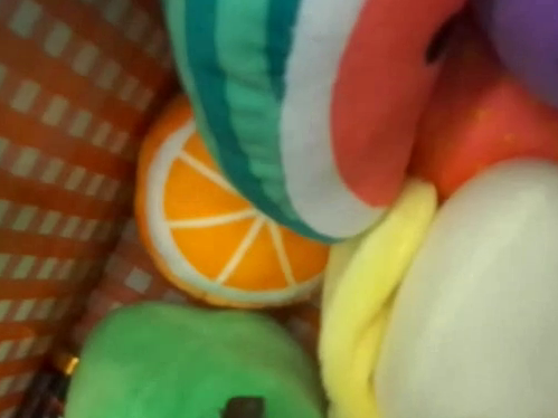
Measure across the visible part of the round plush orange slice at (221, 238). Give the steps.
Actual size ≈ 4.8 cm
Opposite edges: (140, 153), (284, 305)
Size in pixels = √((284 − 140)² + (305 − 153)²) = 209 px
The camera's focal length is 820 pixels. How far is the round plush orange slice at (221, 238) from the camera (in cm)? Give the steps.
Distance = focal length × actual size ÷ size in pixels = 820 × 4.8 ÷ 209 = 18.8 cm
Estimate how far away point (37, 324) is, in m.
0.195
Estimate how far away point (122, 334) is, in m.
0.184
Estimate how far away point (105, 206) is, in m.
0.195
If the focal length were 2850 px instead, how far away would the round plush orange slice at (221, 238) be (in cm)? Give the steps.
Distance = focal length × actual size ÷ size in pixels = 2850 × 4.8 ÷ 209 = 65.5 cm
